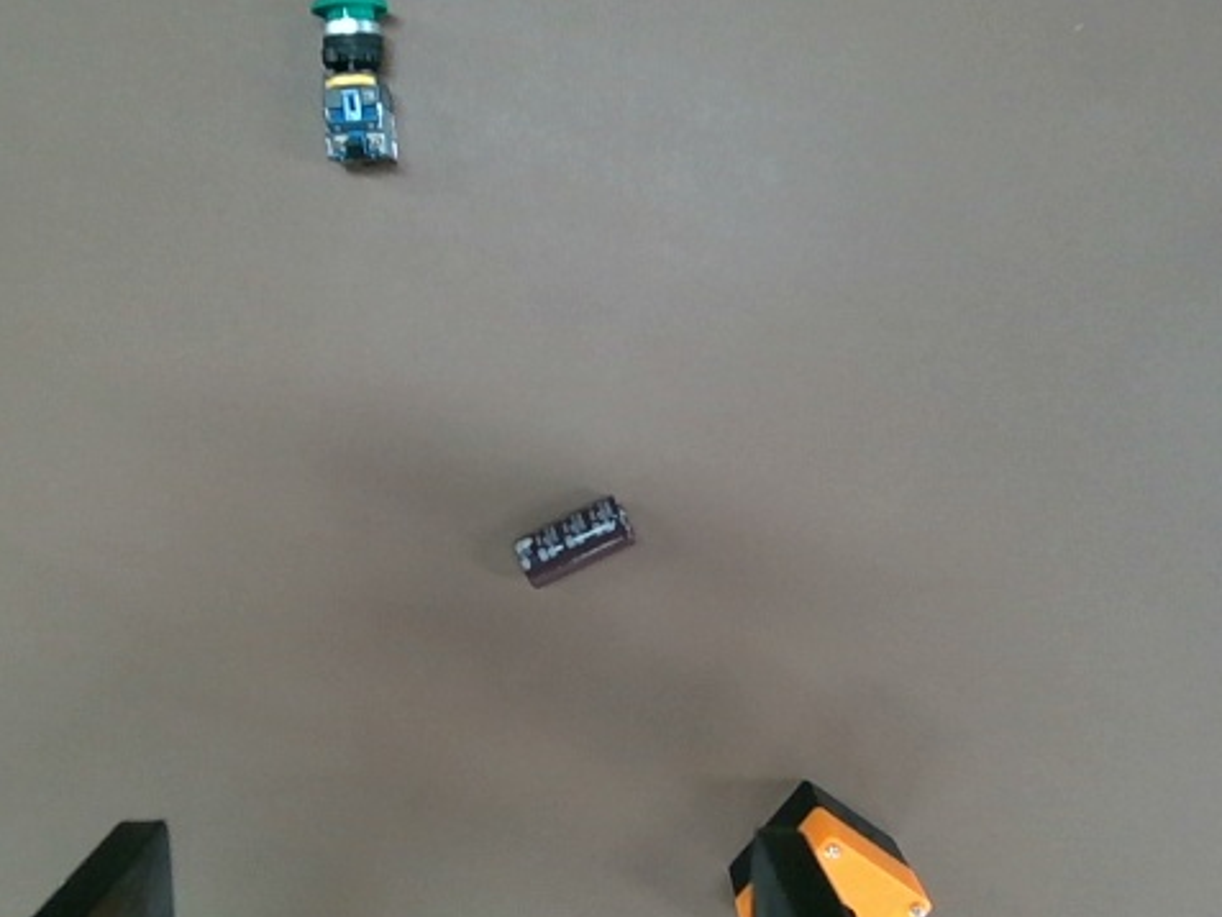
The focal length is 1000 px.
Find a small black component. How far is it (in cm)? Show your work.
Pixel: (590, 534)
Edges: (520, 567), (626, 516)
Size in pixels = √((626 − 520)² + (567 − 516)²) = 118 px
Physical size ≈ 6.4 cm
Distance = focal length × physical size / size in pixels = 1000 × 6.4 / 118 = 54.2 cm
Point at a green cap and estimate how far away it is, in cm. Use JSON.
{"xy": [352, 3], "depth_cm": 47.8}
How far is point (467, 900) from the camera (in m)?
0.615
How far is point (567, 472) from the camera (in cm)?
55.5
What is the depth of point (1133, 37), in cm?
49.5
